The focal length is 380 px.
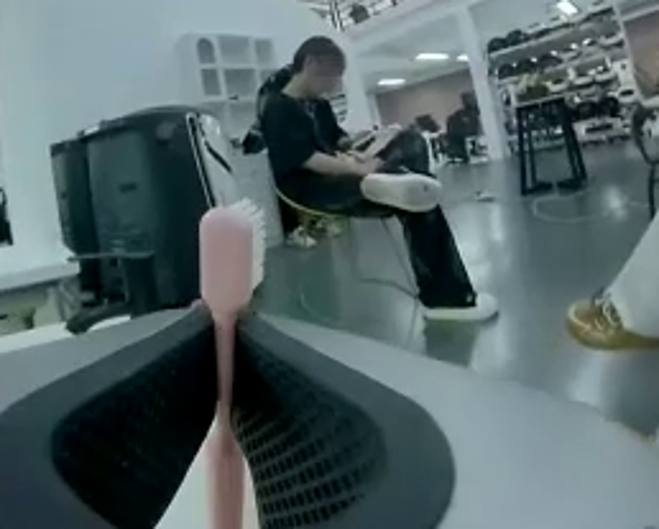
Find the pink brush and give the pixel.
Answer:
(226, 307)

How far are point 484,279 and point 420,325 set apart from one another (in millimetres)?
481

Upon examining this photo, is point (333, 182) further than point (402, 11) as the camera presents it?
No

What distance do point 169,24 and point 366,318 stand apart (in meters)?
2.694

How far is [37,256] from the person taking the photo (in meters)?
1.222

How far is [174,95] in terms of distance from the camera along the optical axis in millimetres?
2664

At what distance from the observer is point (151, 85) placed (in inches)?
98.69

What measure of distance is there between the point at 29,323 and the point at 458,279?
1.608 m

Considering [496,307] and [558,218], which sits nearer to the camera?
[496,307]

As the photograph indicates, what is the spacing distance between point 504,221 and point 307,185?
5.523ft

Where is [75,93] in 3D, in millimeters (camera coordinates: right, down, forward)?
(-1740, -1078, 2092)

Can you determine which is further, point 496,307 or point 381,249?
point 381,249

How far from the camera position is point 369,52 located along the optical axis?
5.489 meters

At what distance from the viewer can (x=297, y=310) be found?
1.887 meters

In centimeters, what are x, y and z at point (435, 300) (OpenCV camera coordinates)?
(39.7, 14.2, 155.5)

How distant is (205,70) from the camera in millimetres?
2759

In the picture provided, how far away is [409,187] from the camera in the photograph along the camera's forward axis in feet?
4.258

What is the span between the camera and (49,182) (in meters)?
1.552
